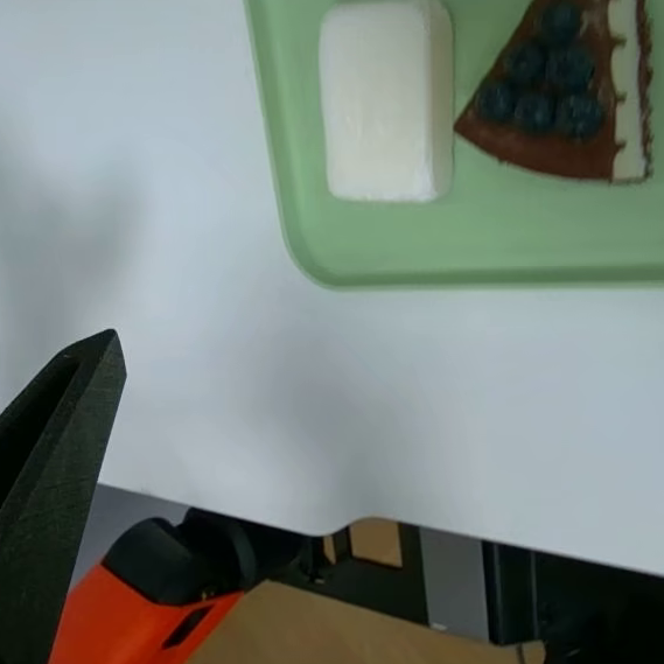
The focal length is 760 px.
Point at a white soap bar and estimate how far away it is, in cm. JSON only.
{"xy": [386, 35], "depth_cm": 32.4}
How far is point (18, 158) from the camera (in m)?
0.569
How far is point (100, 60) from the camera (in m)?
0.480
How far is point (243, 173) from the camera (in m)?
0.437
